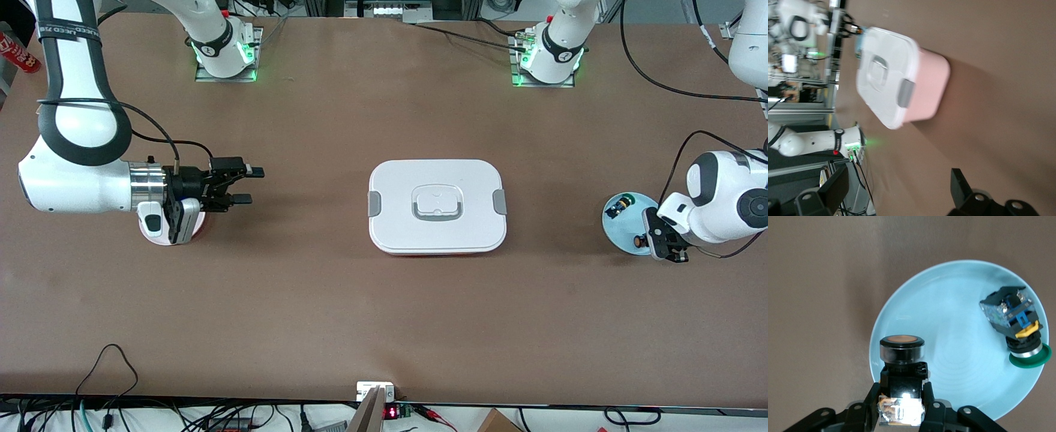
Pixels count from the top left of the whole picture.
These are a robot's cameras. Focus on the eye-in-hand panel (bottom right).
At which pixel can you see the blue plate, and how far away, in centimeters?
(948, 332), 18.9 centimeters

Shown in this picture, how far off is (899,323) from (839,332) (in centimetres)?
6.3

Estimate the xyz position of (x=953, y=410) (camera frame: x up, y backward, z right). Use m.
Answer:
(-0.058, -0.118, 0.027)

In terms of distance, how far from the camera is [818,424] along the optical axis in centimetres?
9.9

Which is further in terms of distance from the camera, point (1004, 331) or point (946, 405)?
point (946, 405)

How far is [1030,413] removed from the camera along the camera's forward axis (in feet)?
0.748

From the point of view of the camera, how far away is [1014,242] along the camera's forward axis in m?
0.172

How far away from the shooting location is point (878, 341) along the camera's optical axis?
0.585 feet

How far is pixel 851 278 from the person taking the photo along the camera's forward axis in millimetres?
170

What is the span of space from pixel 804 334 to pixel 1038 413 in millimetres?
303

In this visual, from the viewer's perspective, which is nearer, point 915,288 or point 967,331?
point 915,288

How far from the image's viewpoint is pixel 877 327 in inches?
6.54

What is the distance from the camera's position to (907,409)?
0.411 feet

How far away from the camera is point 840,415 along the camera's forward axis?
11.7cm

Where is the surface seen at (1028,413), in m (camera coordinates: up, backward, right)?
(-0.116, -0.228, 0.151)

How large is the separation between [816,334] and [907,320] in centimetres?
9.6

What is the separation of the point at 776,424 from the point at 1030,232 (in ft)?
1.146

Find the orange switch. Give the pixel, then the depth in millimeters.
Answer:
(901, 350), 125 millimeters
